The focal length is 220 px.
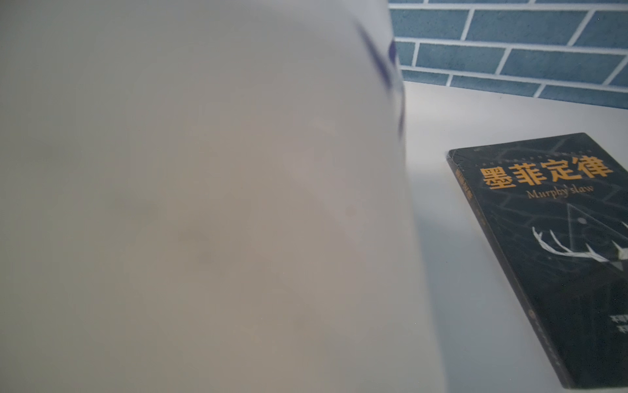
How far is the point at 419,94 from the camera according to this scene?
362 millimetres

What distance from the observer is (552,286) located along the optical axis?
0.560 feet

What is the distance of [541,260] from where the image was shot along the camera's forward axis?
0.182 metres

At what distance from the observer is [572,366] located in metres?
0.146

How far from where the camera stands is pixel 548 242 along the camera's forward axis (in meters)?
0.188

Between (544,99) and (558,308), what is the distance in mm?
300

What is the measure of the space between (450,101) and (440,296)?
0.942 feet

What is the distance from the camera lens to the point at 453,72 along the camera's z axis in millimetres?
354

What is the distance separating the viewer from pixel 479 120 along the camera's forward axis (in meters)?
0.308

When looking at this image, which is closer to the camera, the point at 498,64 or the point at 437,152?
the point at 437,152

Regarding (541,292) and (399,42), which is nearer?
(541,292)

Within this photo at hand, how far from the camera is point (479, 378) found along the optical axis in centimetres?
15.4

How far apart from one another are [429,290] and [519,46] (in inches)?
13.22

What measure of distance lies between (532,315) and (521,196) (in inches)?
4.17

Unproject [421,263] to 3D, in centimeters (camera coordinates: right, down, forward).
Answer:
(9.5, 5.1, 20.2)

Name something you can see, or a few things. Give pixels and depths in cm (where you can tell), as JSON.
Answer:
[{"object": "book", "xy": [560, 238], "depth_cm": 18.8}, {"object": "pouch", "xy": [203, 203]}]

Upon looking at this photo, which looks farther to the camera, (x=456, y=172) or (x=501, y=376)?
(x=456, y=172)

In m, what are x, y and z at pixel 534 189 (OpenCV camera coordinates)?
(0.216, -0.013, 0.219)
